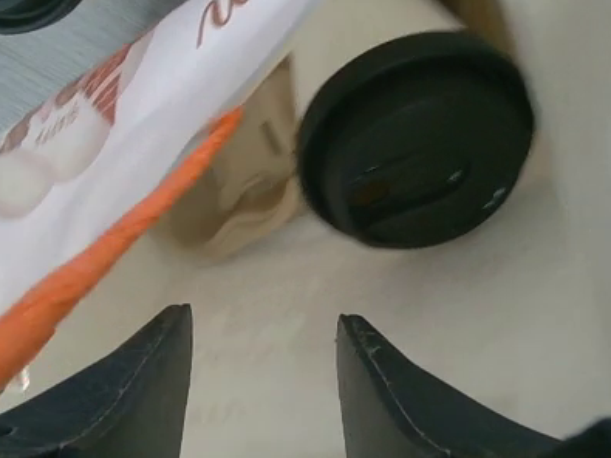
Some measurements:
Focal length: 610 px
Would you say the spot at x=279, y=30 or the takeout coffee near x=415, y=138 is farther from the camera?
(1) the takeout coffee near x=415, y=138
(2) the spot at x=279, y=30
1
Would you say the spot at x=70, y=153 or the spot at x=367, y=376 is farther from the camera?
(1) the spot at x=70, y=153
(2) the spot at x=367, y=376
1
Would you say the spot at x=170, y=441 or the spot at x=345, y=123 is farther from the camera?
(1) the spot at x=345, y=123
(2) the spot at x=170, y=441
1
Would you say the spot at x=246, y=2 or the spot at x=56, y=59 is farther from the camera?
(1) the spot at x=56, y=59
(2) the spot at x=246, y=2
1
